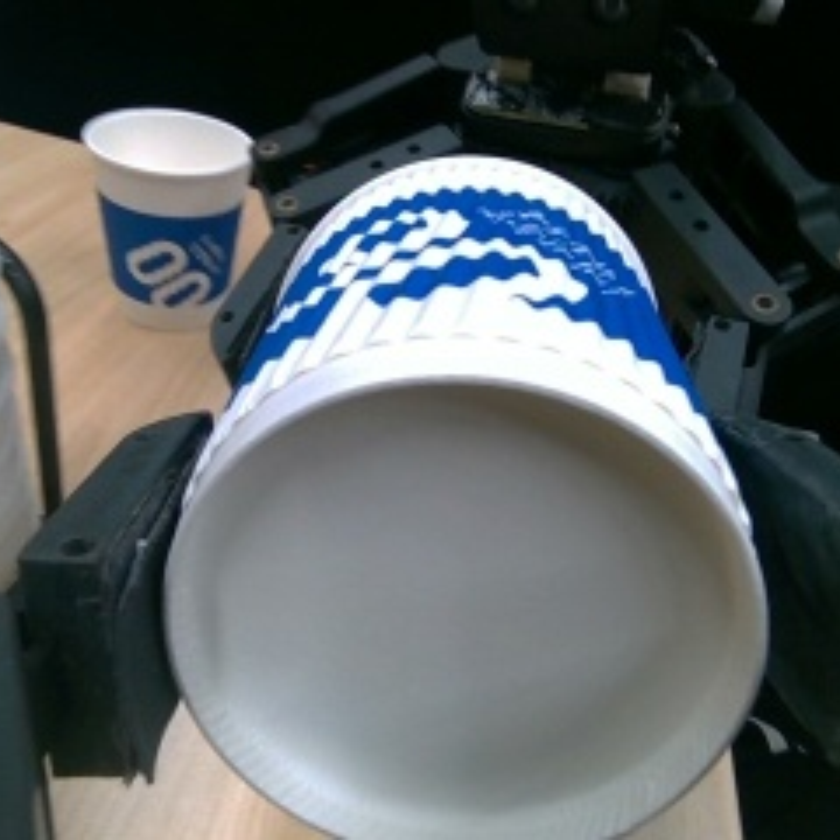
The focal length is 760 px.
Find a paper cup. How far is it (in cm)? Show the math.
Location: (467, 589)
Edges: (187, 498), (736, 498)
Apparent size = 736 - 187 = 549 px
Physical size ≈ 4.8 cm
Depth = focal length * physical size / apparent size = 760 * 4.8 / 549 = 6.6 cm
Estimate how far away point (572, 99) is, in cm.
16.6
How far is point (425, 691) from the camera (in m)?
0.075
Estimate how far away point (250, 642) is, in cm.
7.6
